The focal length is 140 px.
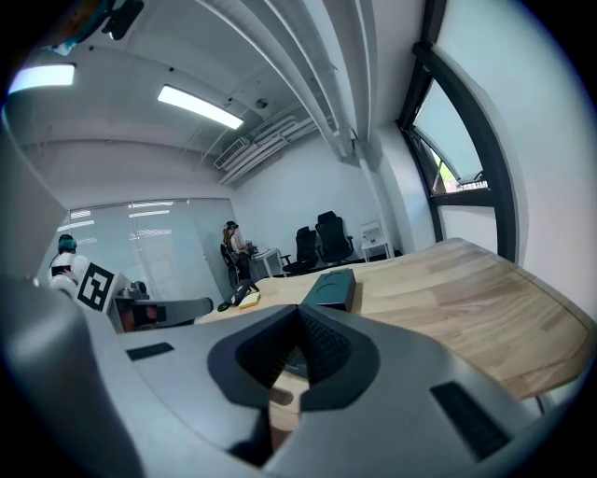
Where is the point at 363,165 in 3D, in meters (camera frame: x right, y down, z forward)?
(0.964, -1.055, 1.867)

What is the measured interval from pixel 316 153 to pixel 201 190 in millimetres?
2621

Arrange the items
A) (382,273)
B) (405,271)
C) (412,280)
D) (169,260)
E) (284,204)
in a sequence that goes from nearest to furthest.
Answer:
(412,280)
(405,271)
(382,273)
(169,260)
(284,204)

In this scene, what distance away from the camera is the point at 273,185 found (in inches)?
119.25

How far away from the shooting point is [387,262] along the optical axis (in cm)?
64.1

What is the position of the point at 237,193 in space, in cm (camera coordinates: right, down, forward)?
(-161.9, -113.7, 348.7)

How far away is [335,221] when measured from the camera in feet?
8.31

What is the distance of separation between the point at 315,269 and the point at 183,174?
3.49 metres

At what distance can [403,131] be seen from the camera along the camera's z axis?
103.9 centimetres

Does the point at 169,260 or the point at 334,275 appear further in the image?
the point at 169,260

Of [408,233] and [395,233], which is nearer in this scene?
[408,233]

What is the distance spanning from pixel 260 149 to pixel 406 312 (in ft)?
10.15

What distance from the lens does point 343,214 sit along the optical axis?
2.56m

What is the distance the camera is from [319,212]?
2.74 meters

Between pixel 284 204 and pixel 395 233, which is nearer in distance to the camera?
pixel 395 233

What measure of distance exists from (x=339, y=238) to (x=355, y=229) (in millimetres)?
372

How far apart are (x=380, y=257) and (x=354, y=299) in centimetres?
232.8

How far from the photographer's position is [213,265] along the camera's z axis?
2632mm

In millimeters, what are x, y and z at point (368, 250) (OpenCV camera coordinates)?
(1343, 269, 2522)

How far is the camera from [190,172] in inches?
99.71

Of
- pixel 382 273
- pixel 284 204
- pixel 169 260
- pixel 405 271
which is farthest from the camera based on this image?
pixel 284 204

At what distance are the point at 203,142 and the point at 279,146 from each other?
1653mm

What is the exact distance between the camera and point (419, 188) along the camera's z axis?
1.14 meters
